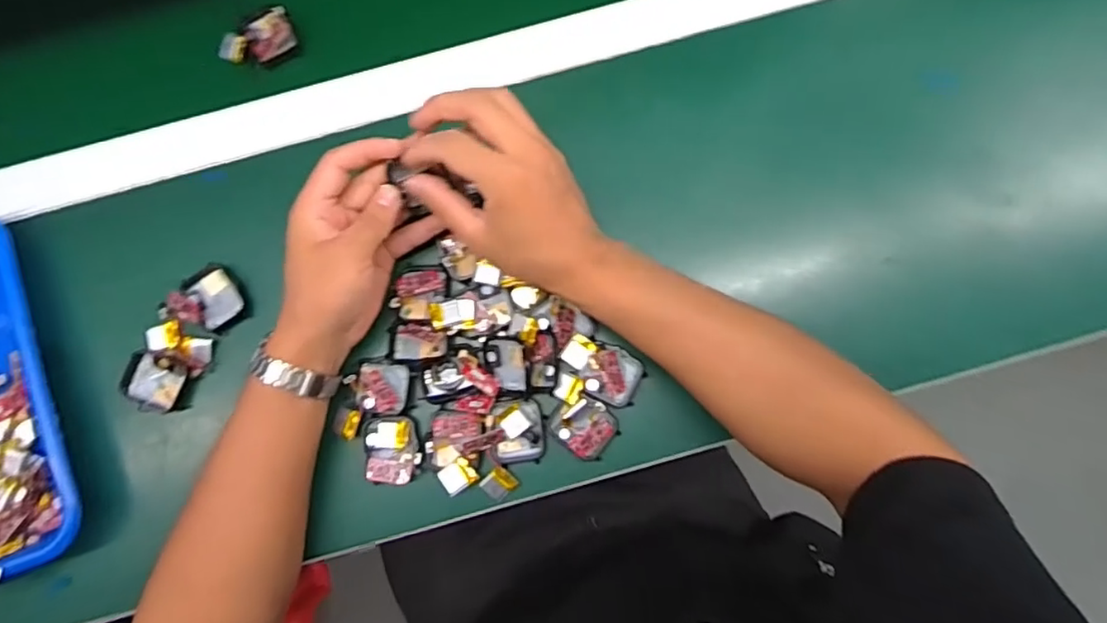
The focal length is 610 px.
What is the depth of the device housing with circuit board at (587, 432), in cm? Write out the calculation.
Edges: (563, 405), (606, 446)
Physical size ≈ 4.1 cm
Size in pixels = sqrt((606 - 563)^2 + (446 - 405)^2) = 59 px
Distance from the camera = focal length * physical size / size in pixels = 610 * 4.1 / 59 = 42.4 cm
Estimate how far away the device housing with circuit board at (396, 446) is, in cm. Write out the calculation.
Edges: (392, 416), (392, 485)
Physical size ≈ 4.8 cm
Size in pixels = 485 - 416 = 69 px
Distance from the camera = focal length * physical size / size in pixels = 610 * 4.8 / 69 = 42.4 cm
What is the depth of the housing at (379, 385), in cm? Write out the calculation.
Edges: (355, 388), (409, 388)
Physical size ≈ 3.8 cm
Size in pixels = 409 - 355 = 54 px
Distance from the camera = focal length * physical size / size in pixels = 610 * 3.8 / 54 = 42.9 cm
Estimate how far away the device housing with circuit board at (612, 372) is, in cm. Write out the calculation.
Edges: (587, 361), (637, 387)
Physical size ≈ 3.9 cm
Size in pixels = sqrt((637 - 587)^2 + (387 - 361)^2) = 56 px
Distance from the camera = focal length * physical size / size in pixels = 610 * 3.9 / 56 = 42.5 cm
